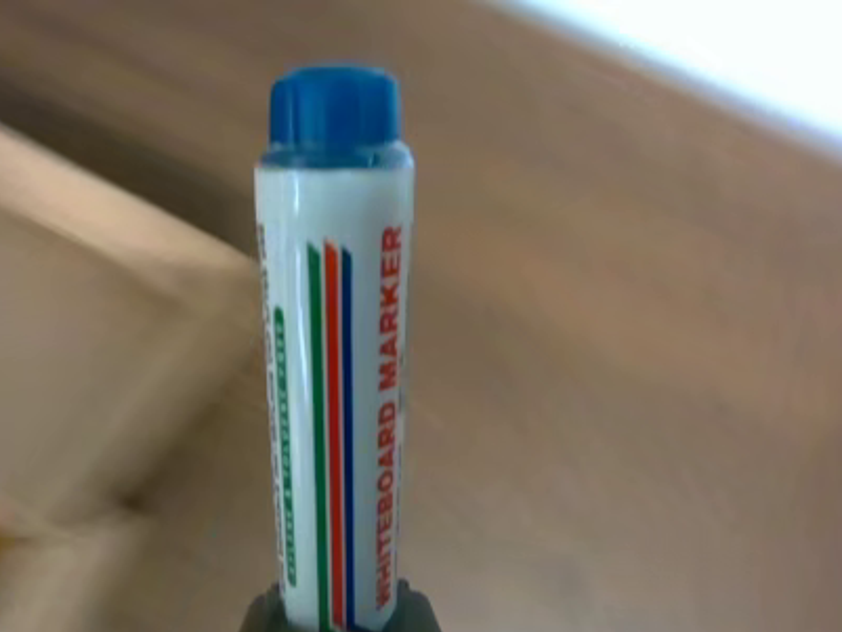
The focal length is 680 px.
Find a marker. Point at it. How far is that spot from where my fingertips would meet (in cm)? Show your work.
Where the fingertips would meet: pixel (343, 626), depth ≈ 9.5 cm
Marker: pixel (334, 169), depth ≈ 6.1 cm
Forward = object depth - fingertip depth = 6.1 - 9.5 = -3.4 cm
Right of the fingertips ≈ -0.1 cm
Down from the fingertips ≈ -5.3 cm
Straight-line distance = √(forward² + right² + down²) = √((-3.4)² + (-0.1)² + (-5.3)²) = 6.3 cm
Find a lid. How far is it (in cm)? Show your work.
Pixel: (334, 101)
Edge pixels: (271, 107), (397, 107)
Size in the image = 397 - 271 = 126 px
Actual size ≈ 1.2 cm
Distance = focal length · actual size / size in the image = 680 · 1.2 / 126 = 6.5 cm
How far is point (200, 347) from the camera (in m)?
0.350
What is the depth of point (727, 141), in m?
0.344
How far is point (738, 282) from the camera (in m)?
0.339
